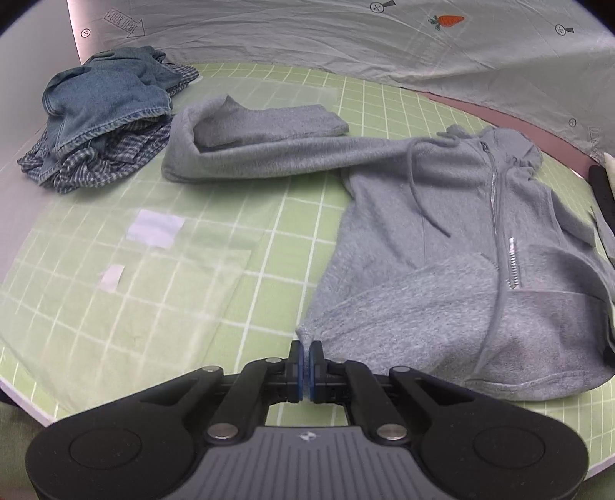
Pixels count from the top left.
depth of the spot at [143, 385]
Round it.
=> Approximately 19 centimeters
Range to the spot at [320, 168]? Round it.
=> Approximately 28 centimeters
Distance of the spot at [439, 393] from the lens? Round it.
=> Approximately 8 centimeters
